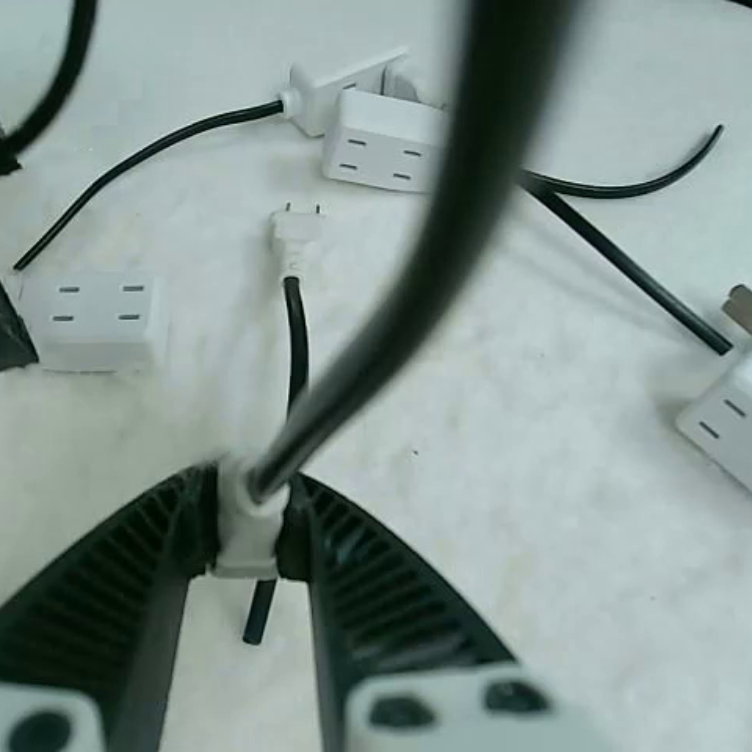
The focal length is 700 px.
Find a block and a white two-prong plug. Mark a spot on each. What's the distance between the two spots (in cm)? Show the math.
Block: pixel (88, 321), depth ≈ 22.3 cm
White two-prong plug: pixel (245, 541), depth ≈ 12.7 cm
Gap across the image ≈ 7.2 cm
Depth gap = 22.3 - 12.7 = 9.6 cm
Total distance = √(gap across the image² + depth gap²) = √(7.2² + 9.6²) = 12.0 cm
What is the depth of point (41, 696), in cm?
7.4
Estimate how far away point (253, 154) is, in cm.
28.7
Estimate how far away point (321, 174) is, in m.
0.28
